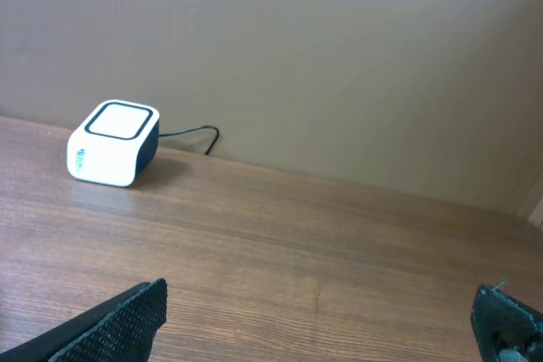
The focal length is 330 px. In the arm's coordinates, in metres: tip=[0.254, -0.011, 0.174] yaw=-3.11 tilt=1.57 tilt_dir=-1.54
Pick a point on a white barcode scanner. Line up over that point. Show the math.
White barcode scanner: pixel (112, 146)
Spot straight below the gripper: below the picture
Error right in the picture ≈ -0.255 m
Error up in the picture ≈ 0.345 m
Picture right, in the arm's axes = (cos(yaw), sin(yaw)) = (cos(-3.11), sin(-3.11)) = (-1.000, -0.032)
Picture up, in the arm's axes = (-sin(yaw), cos(yaw)) = (0.032, -1.000)
Move = error right × picture right + error up × picture up = -0.255 × (-1.000, -0.032) + 0.345 × (0.032, -1.000) = (0.266, -0.337) m
Goal = tip + move = (0.254, -0.011) + (0.266, -0.337) = (0.520, -0.348) m
Distance to move = √(0.266² + (-0.337)²) = 0.429 m
Lined up to begin with (within 0.02 m)? 0.429 ≥ 0.02, so no
